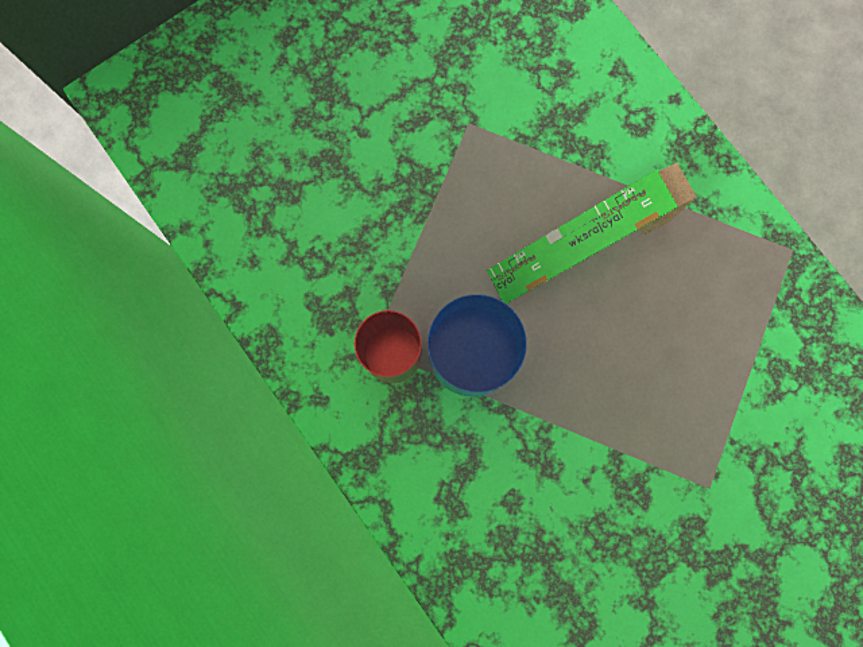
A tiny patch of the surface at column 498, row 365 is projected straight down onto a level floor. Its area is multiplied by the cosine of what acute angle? 0°.
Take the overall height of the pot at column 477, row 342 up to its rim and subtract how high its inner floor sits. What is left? 3 inches.
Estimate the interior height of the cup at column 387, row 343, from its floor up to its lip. 4 inches.
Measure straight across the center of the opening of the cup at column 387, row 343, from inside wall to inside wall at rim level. 3 inches.
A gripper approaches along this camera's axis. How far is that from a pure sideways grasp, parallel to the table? 81°.
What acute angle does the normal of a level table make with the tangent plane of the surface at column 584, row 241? 63°.
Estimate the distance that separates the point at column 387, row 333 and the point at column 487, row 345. 5 inches.
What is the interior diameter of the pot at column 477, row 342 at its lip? 4 inches.
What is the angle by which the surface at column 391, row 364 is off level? 0°.
